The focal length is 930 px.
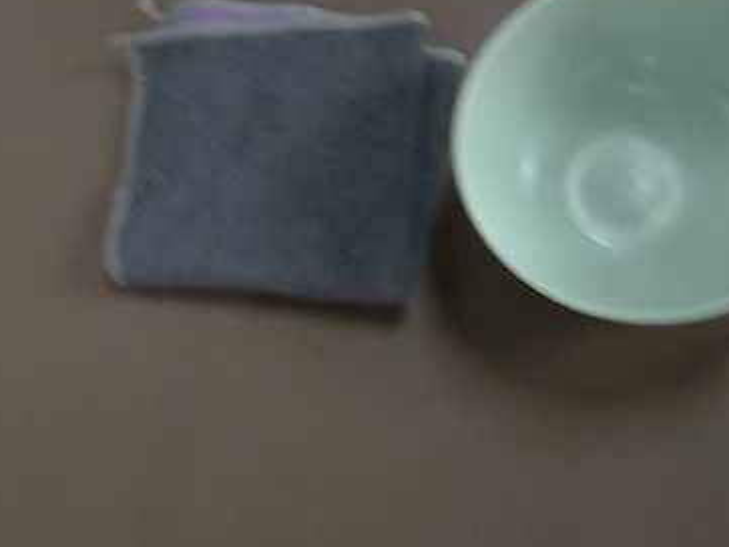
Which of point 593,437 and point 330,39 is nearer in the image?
point 593,437

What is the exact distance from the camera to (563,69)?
0.341m

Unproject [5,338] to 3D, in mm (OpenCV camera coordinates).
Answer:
(-133, 24, 361)

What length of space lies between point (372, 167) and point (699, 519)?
0.585ft

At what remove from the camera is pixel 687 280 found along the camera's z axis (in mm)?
324

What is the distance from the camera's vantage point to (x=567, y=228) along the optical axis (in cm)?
34.3

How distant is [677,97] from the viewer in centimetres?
34.1

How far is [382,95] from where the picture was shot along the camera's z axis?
0.368 metres

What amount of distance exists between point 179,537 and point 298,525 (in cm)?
4.2

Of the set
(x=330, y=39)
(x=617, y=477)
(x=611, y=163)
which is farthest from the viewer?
(x=330, y=39)

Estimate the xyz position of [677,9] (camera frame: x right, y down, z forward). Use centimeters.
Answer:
(11.4, -9.6, 32.8)

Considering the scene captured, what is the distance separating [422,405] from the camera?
0.338 meters

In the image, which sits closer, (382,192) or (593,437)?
(593,437)

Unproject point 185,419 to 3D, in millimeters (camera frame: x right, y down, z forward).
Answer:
(-66, 54, 355)

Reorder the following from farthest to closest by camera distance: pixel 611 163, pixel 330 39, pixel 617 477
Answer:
pixel 330 39, pixel 611 163, pixel 617 477

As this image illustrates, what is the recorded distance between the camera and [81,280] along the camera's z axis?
0.370 metres

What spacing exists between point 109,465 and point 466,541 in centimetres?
13.2

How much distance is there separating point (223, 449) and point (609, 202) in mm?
170

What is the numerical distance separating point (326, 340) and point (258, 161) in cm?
7.6

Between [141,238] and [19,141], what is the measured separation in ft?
0.199

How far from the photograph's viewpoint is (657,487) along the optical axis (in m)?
0.321

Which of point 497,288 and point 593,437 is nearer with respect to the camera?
point 593,437

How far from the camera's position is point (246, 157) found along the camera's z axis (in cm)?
36.8
